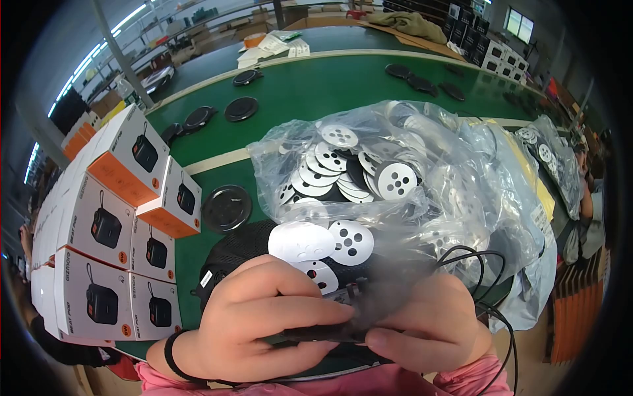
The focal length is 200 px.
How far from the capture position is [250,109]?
462mm

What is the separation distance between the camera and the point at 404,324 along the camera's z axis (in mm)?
89

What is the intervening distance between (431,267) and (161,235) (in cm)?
42.2

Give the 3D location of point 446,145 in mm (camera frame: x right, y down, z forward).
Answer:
(248, -101, 296)

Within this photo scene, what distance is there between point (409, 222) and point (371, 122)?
0.21 m

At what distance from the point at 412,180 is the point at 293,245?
0.20 meters

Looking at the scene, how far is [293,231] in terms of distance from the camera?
25.0 cm

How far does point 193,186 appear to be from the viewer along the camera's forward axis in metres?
0.33

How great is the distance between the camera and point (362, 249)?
0.751 feet

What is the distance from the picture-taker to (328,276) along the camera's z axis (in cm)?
21.4

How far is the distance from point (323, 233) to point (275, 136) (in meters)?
0.22

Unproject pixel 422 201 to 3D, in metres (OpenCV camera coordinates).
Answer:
(0.136, 0.000, 0.216)

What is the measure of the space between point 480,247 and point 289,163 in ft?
1.12

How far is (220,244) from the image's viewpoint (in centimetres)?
29.6

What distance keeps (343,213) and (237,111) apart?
1.284 feet

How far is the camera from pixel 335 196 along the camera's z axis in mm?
294

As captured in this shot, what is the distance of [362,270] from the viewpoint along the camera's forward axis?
228 mm

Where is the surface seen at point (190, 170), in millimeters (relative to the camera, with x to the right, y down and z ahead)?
(-266, -70, 397)
